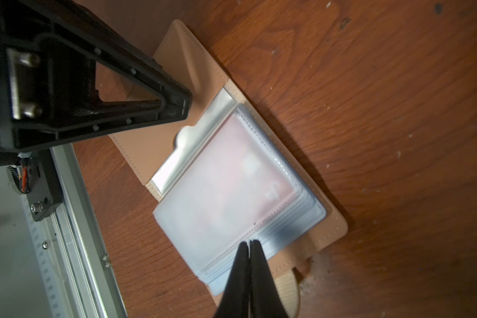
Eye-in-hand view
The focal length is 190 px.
> whats the distance gripper tips -> the reddish credit card near (241, 167)
Use mm.
42 millimeters
